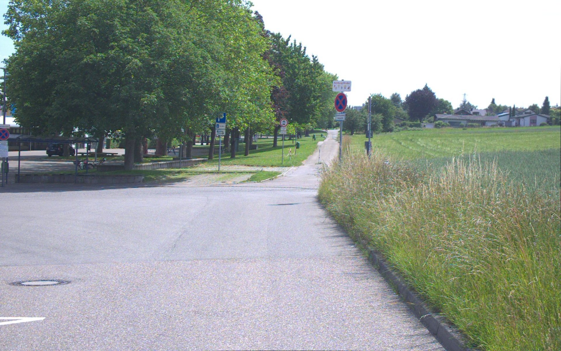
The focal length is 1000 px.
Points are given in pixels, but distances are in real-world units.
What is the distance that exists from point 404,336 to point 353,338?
469mm

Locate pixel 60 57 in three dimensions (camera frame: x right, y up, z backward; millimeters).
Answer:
(-11379, 5923, -52309)

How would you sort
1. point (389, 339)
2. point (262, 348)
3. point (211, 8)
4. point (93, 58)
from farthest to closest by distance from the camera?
1. point (211, 8)
2. point (93, 58)
3. point (389, 339)
4. point (262, 348)

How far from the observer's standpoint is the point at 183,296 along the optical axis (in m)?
11.2

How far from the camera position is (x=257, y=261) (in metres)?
14.9

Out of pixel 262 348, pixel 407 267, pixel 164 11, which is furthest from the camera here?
pixel 164 11

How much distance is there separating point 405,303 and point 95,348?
147 inches

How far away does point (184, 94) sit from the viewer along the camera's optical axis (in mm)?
52389

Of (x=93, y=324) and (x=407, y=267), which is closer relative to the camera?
(x=93, y=324)

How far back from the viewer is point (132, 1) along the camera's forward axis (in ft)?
168

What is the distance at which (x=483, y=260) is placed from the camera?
752 centimetres

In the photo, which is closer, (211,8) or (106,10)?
(106,10)

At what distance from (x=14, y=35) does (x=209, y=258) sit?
5674cm

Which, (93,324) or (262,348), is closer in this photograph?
(262,348)

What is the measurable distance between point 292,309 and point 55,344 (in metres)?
2.81

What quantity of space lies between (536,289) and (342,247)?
31.5ft

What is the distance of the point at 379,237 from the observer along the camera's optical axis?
15.2 metres

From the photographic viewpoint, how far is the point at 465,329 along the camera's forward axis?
307 inches

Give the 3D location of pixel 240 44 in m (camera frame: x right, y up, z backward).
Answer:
(-2.52, 8.28, -65.64)

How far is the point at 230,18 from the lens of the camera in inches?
2575

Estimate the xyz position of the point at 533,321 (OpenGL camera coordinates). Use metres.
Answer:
(1.77, -1.02, -6.92)

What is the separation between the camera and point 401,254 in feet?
39.7

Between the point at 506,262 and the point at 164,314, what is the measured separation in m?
3.82
